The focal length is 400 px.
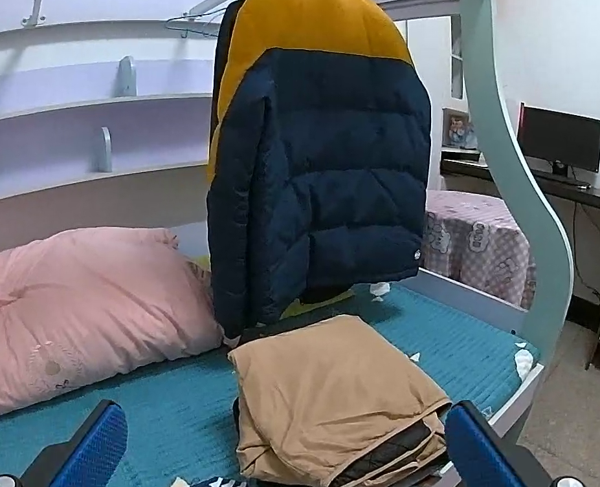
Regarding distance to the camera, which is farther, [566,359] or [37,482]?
[566,359]

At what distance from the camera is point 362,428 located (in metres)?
0.494

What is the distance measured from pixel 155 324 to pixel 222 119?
0.415 meters

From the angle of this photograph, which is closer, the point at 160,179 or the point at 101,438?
the point at 101,438

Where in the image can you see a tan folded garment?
(335, 396)

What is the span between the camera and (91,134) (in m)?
1.124

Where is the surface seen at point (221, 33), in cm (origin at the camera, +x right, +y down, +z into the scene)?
(-15.9, -45.0, 75.3)

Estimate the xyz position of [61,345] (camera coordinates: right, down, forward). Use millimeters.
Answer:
(-452, 181, 644)

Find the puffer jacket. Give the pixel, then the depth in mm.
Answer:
[322,163], 808 mm

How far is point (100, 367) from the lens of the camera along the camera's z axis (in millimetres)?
688

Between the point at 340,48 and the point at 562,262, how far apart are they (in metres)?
0.689

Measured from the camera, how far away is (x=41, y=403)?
25.56 inches

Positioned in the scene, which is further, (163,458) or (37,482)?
(163,458)

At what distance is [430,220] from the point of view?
1136mm

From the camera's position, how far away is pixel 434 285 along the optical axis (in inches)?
44.46

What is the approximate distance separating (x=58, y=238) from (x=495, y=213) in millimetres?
1249

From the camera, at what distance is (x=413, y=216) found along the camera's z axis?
91.2 centimetres

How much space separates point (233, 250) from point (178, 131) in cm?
77.5

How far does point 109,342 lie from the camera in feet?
2.281
